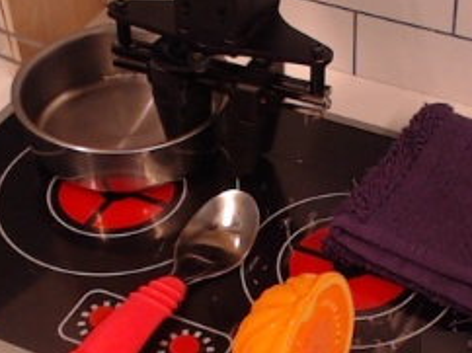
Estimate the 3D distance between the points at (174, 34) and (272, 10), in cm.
4.5
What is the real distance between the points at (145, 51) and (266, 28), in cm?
5.8
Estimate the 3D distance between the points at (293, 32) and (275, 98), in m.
0.03
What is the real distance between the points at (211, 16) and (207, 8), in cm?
0.4
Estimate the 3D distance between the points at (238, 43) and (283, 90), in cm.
2.7
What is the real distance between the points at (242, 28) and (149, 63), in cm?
5.4
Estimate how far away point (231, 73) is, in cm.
51.0
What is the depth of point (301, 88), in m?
0.50
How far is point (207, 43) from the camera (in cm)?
49.3
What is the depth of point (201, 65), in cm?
51.5
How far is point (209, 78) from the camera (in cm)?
51.5
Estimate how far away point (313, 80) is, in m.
0.50
